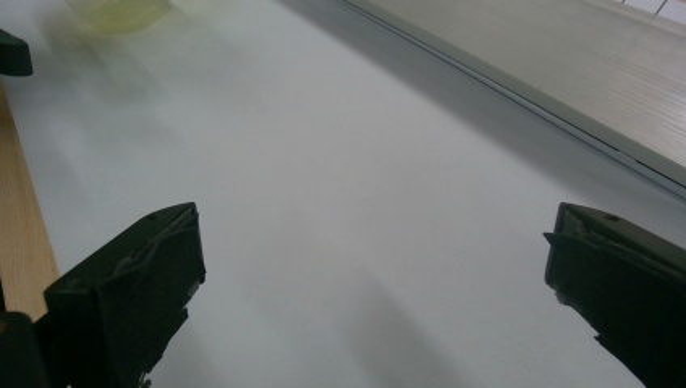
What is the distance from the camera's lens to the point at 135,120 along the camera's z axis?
231 mm

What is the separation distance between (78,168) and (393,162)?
0.615 feet

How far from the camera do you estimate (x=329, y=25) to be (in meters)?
0.297

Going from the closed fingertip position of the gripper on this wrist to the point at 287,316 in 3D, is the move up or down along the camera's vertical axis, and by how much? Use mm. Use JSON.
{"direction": "down", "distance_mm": 48}

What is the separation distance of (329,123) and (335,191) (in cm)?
5.4

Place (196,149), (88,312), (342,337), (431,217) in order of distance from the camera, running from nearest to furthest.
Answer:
(88,312) → (342,337) → (431,217) → (196,149)

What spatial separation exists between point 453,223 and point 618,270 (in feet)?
0.370

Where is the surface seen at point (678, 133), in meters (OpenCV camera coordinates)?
(0.187, -0.034, 0.194)

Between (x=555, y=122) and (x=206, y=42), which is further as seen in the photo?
(x=206, y=42)

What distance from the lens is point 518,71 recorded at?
22.8cm

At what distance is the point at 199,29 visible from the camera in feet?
0.969

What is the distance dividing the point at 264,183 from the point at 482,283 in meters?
0.124

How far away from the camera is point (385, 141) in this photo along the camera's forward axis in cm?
21.6

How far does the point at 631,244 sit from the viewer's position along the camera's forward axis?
6.8 cm

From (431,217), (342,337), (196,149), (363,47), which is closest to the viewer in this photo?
(342,337)

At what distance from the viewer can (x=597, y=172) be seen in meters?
0.198

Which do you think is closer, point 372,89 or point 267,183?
point 267,183

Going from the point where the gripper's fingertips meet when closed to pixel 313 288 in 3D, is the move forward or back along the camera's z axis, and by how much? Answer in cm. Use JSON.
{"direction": "forward", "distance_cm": 4.9}

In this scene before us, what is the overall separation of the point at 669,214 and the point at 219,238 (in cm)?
23.2

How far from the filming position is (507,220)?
0.181 metres

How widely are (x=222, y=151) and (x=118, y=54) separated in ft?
0.487

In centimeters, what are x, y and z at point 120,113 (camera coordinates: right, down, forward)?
(-15.0, -5.4, 23.6)

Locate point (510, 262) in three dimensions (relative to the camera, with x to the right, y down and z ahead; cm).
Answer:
(8.0, 3.3, 16.7)

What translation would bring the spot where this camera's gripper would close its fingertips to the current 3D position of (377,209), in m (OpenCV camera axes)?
(0.010, 0.002, 0.075)

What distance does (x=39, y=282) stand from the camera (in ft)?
0.549

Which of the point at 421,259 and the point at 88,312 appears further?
the point at 421,259

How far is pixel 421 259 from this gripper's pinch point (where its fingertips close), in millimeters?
69
